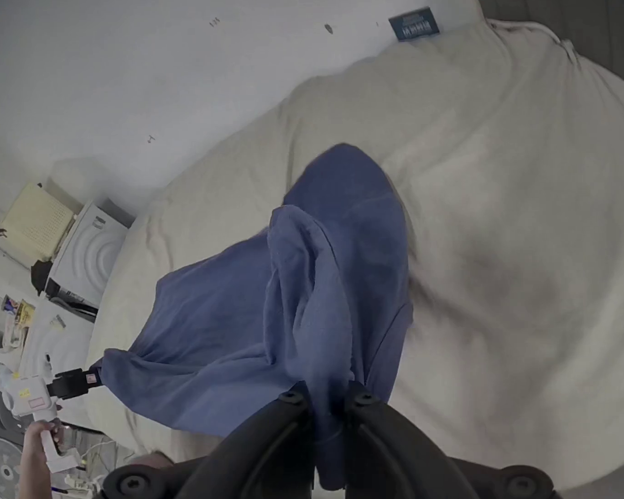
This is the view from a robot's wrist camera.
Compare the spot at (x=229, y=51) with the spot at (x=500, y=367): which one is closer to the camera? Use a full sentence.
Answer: Between the spot at (x=229, y=51) and the spot at (x=500, y=367), the one more in the foreground is the spot at (x=500, y=367).
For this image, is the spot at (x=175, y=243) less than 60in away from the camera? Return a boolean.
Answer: True
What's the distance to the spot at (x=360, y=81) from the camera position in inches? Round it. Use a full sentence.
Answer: The depth of the spot at (x=360, y=81) is 26in.
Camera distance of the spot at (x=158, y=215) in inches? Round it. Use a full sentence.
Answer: The spot at (x=158, y=215) is at a depth of 39in.
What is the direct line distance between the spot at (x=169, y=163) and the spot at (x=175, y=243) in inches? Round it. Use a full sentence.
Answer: The spot at (x=175, y=243) lies at a distance from the spot at (x=169, y=163) of about 31in.
